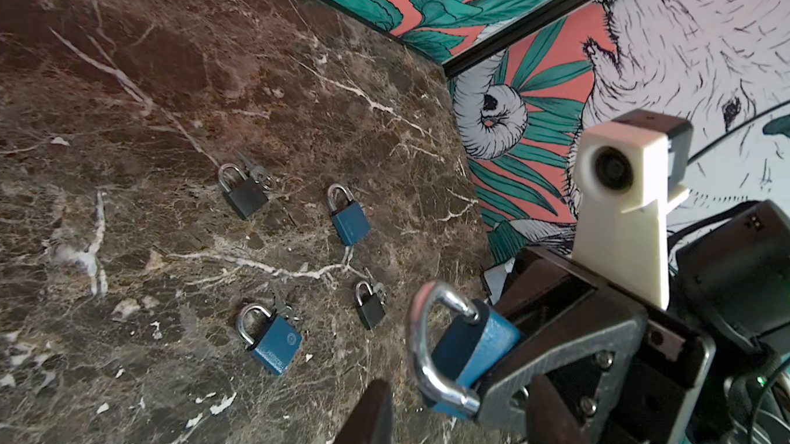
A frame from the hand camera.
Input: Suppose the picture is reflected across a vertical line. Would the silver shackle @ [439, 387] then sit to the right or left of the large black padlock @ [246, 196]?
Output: Left.
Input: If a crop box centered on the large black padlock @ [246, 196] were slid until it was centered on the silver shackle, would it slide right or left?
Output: Right.
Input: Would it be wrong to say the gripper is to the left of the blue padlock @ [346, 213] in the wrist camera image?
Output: Yes.
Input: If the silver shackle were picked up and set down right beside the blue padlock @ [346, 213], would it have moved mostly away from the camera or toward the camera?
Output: Away from the camera.
